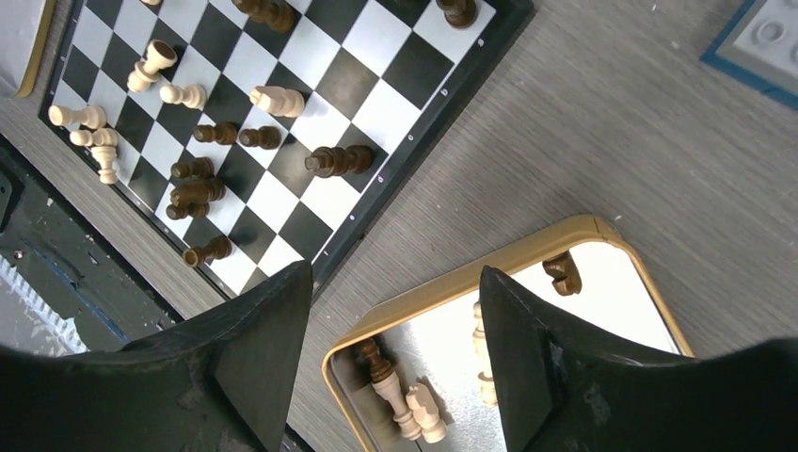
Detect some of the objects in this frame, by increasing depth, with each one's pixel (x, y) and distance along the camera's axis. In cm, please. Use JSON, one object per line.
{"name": "dark brown chess piece", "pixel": [325, 162], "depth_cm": 21.0}
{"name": "dark brown chess piece", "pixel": [562, 268], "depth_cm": 22.3}
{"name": "light wooden chess piece", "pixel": [276, 101], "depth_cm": 23.3}
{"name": "chessboard", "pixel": [390, 77], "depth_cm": 23.7}
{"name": "dark brown chess piece", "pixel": [268, 137], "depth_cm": 25.9}
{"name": "light wooden chess piece", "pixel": [159, 56], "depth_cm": 26.8}
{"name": "dark brown chess piece", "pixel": [223, 133], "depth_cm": 26.9}
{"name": "light wooden chess piece", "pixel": [425, 412], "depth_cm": 27.0}
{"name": "light wooden chess piece", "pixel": [194, 96], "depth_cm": 27.2}
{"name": "light wooden chess piece", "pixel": [386, 383], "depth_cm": 27.5}
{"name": "dark brown chess piece", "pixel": [172, 212], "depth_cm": 27.5}
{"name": "dark brown chess piece", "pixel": [210, 189], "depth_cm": 27.9}
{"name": "dark brown chess piece", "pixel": [202, 168], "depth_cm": 28.3}
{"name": "dark brown chess piece", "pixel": [218, 247], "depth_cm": 29.2}
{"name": "light wooden chess piece", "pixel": [92, 117], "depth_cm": 30.6}
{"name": "light wooden chess piece", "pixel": [103, 137], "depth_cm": 30.6}
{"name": "light wooden chess piece", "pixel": [104, 155], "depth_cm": 30.6}

